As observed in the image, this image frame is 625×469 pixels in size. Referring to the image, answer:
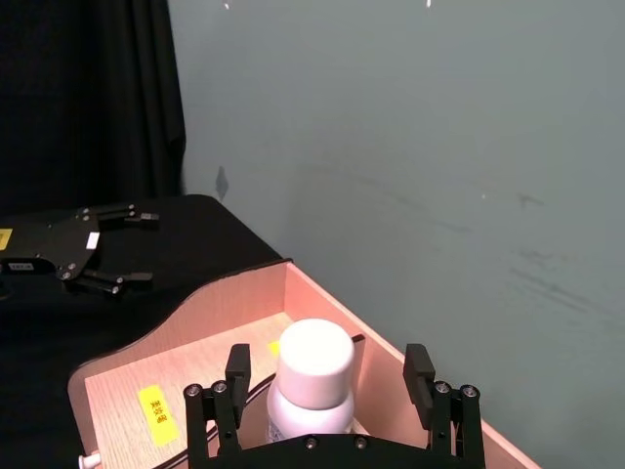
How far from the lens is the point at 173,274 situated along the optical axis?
571 mm

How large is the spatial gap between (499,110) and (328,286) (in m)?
0.327

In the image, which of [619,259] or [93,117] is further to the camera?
[93,117]

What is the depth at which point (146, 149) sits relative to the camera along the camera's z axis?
36.70 inches

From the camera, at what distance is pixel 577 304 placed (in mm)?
283

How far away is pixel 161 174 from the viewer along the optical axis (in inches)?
38.01

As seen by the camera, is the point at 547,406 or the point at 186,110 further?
the point at 186,110

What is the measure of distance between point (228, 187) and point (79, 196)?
1.303 feet

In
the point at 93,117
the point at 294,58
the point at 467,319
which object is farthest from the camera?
the point at 93,117

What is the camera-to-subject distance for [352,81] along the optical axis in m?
0.439

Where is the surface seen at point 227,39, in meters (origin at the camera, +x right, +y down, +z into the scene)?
(-0.146, -0.345, 0.675)

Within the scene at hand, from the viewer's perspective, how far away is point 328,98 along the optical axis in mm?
479

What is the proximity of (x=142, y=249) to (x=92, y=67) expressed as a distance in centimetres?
50.2

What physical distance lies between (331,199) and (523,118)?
261 mm

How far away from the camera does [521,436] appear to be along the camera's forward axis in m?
0.339

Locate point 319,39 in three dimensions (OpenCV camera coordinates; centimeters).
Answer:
(1.2, -24.1, 47.3)

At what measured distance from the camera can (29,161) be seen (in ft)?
2.686

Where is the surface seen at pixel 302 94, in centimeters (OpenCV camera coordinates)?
(-1.0, -19.1, 52.2)

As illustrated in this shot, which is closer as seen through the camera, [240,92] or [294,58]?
[294,58]

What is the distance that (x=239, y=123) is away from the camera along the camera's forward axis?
694 mm

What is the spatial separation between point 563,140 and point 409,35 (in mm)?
176

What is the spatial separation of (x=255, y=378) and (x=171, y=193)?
810 millimetres

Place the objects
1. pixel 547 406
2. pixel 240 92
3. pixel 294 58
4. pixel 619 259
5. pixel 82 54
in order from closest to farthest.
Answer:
pixel 619 259 < pixel 547 406 < pixel 294 58 < pixel 240 92 < pixel 82 54
